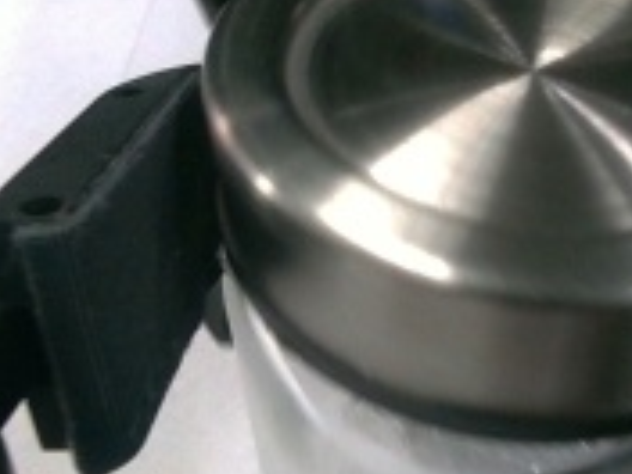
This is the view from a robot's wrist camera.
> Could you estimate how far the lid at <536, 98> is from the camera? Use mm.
82 millimetres.
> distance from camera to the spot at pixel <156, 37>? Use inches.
15 inches.
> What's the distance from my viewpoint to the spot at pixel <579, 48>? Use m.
0.09 metres.
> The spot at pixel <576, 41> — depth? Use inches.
3 inches.
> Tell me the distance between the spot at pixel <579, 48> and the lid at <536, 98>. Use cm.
1 centimetre.
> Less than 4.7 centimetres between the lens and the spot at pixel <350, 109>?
No.
